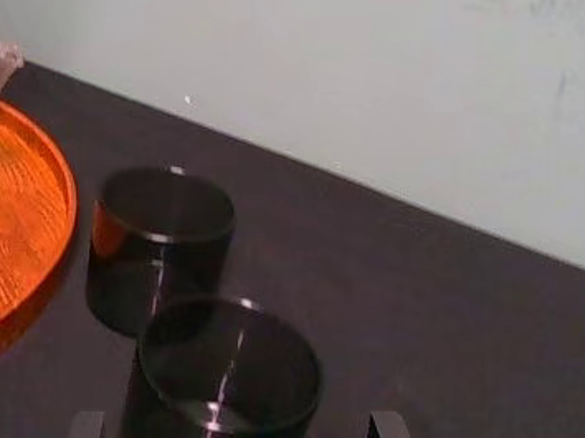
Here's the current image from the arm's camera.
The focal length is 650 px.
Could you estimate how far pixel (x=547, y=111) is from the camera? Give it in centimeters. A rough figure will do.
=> The distance between the lens and pixel (x=547, y=111) is 46 cm.
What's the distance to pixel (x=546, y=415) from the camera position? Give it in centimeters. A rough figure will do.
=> Seen from the camera, pixel (x=546, y=415) lies at a depth of 33 cm.
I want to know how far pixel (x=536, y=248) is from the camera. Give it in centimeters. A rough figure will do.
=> In camera coordinates, pixel (x=536, y=248) has a depth of 49 cm.
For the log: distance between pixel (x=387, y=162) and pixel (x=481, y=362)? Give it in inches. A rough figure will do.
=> The segment joining pixel (x=387, y=162) and pixel (x=481, y=362) has a length of 8 in.
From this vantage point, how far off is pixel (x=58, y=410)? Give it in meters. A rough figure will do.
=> From the viewpoint of this photo, pixel (x=58, y=410) is 0.25 m away.
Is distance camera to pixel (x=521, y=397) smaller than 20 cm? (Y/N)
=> N
